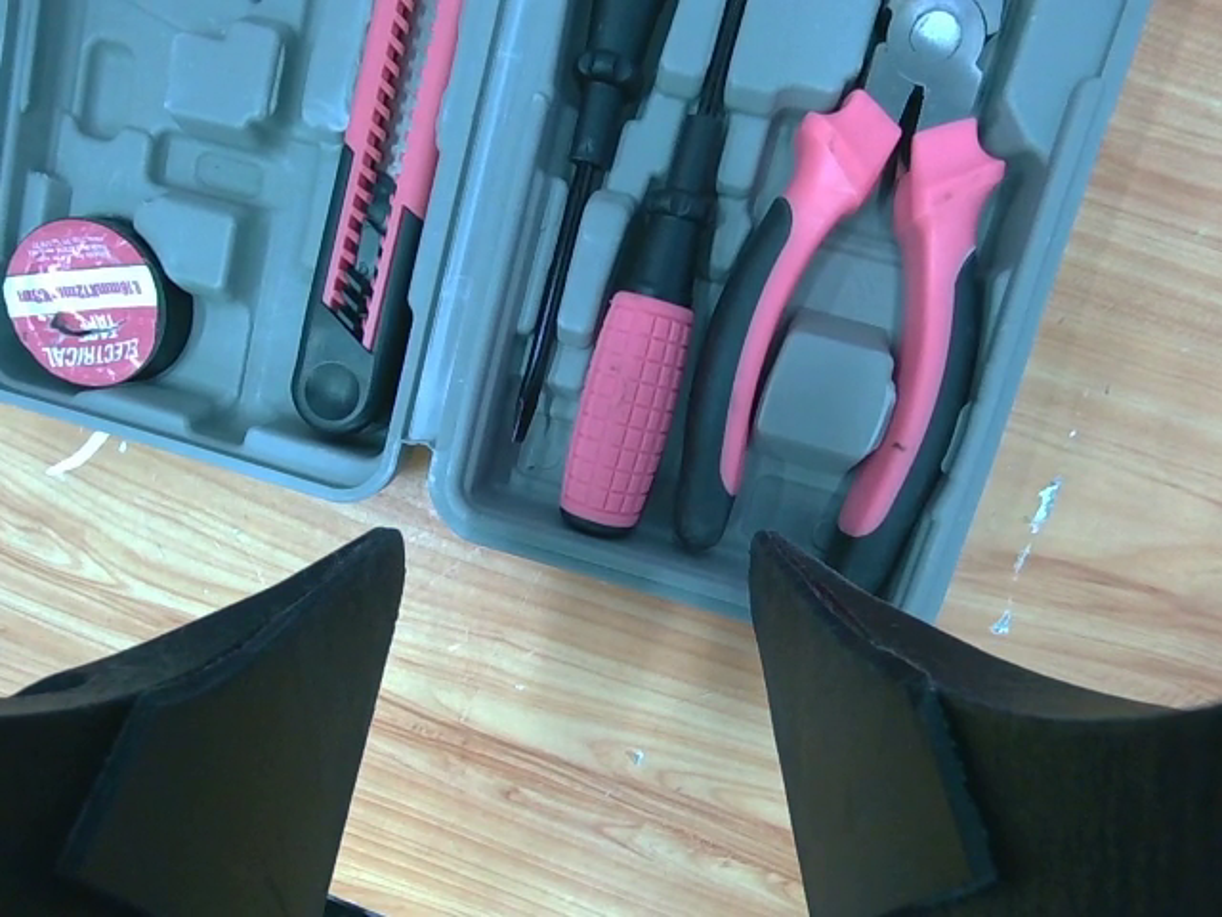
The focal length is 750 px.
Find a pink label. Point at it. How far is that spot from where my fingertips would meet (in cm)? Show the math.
Where the fingertips would meet: pixel (573, 551), depth ~ 14.9 cm
Pink label: pixel (79, 285), depth ~ 18.7 cm
Ahead = object depth - fingertip depth = 18.7 - 14.9 = 3.8 cm
Right of the fingertips ~ -12.8 cm
Down from the fingertips ~ -6.2 cm
Distance = sqrt(ahead**2 + right**2 + down**2) = sqrt(3.8**2 + (-12.8)**2 + (-6.2)**2) = 14.7 cm
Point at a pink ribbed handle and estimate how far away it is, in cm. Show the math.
Pixel: (634, 377)
Opposite edges: (597, 524), (654, 298)
Size in the image = sqrt((654 - 597)**2 + (524 - 298)**2) = 233 px
Actual size ~ 5.3 cm
Depth = focal length * actual size / size in the image = 750 * 5.3 / 233 = 17.1 cm
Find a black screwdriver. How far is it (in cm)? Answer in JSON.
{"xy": [625, 65], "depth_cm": 16.3}
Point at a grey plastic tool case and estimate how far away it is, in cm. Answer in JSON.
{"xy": [184, 119], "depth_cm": 18.1}
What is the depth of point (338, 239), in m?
0.177
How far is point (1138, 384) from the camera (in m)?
0.178
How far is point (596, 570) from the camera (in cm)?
17.6
